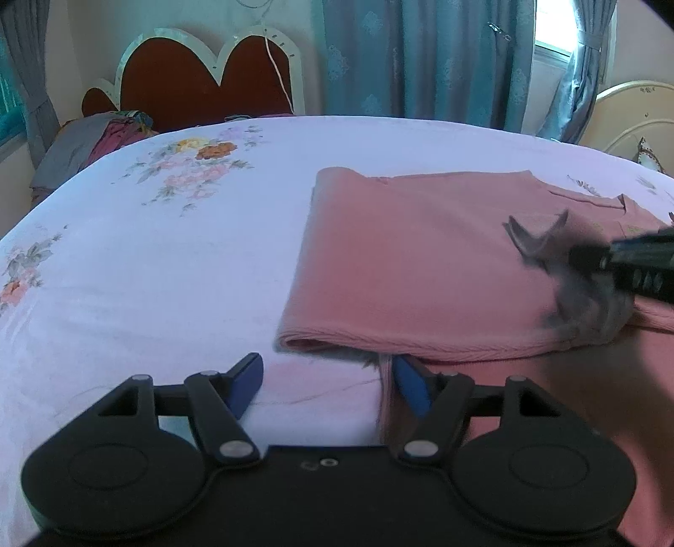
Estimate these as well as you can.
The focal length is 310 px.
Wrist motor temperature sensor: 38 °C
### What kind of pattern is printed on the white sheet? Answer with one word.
Floral

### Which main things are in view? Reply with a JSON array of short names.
["pink garment", "bed sheet", "curtains", "headboard", "window", "black gripper"]

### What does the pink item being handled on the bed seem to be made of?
It seems to be made of soft fabric.

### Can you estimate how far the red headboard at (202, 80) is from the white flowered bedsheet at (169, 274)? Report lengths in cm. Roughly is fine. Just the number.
136

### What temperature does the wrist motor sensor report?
The wrist motor sensor reports 38 °C.

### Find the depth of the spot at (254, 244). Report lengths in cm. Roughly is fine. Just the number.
24

